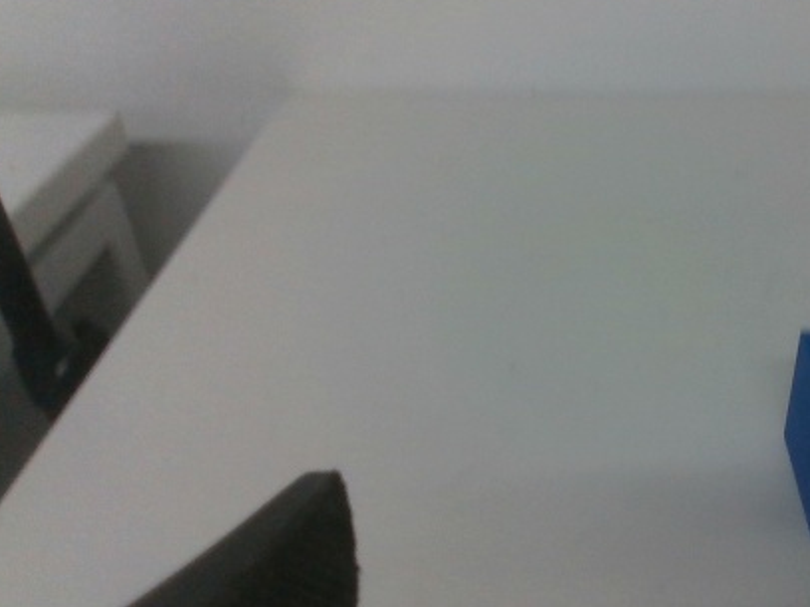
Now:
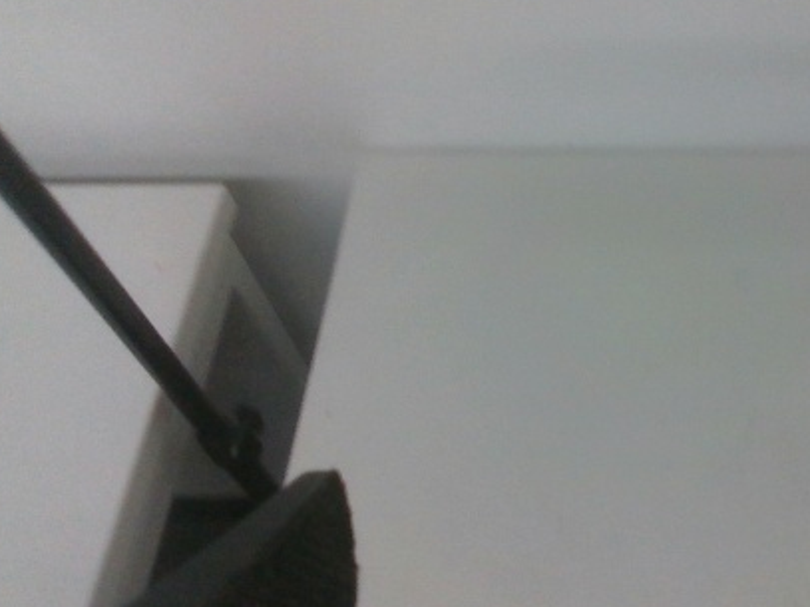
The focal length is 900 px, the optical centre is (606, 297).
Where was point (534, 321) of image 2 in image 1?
[475, 206]
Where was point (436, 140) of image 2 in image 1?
[374, 79]
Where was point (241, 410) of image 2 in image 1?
[83, 326]
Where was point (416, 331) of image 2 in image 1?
[324, 213]
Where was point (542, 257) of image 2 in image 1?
[489, 163]
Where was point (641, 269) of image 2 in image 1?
[609, 171]
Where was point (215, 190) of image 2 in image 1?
[106, 112]
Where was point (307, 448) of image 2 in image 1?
[152, 308]
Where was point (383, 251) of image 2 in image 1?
[295, 159]
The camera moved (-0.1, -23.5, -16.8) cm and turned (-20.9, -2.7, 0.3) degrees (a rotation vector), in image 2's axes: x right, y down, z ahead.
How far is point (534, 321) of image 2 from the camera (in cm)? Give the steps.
Match in image 1: (475, 206)
Lens distortion: small
Corrected for the turn = (475, 206) rotated by (20.9, 2.7, -0.3) degrees = (505, -153)
Shift in y = -153 - 321 = -474 px
Pixels from centre = -153 - 297 = -450 px
Depth = (focal length × move down - pixels from centre × move ahead) / shift = (900 × (-23.5) - (-450) × (-16.8)) / (-474) = (-21150 - 7560) / (-474) = -28710 / (-474) = 60.6 cm
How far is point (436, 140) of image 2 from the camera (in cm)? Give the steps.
Match in image 1: (374, 79)
Lens distortion: small
Corrected for the turn = (374, 79) rotated by (20.9, 2.7, -0.3) degrees = (380, -315)
Shift in y = -315 - 140 = -455 px
Pixels from centre = -315 - 297 = -612 px
Depth = (focal length × move down - pixels from centre × move ahead) / shift = (900 × (-23.5) - (-612) × (-16.8)) / (-455) = (-21150 - 10281.6) / (-455) = -31431.6 / (-455) = 69.1 cm
